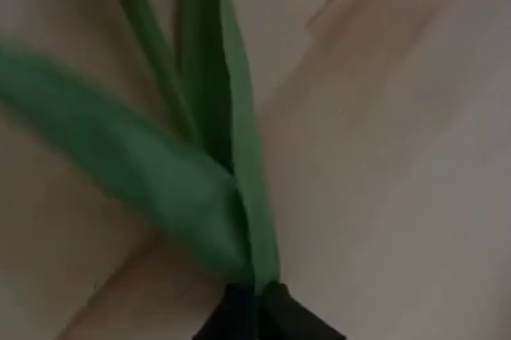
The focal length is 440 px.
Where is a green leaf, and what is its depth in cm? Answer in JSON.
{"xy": [143, 165], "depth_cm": 9.0}
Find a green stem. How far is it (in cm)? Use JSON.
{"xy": [155, 46], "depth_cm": 8.7}
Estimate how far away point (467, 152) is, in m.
0.12
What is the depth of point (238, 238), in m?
0.10
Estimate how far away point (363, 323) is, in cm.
12.8
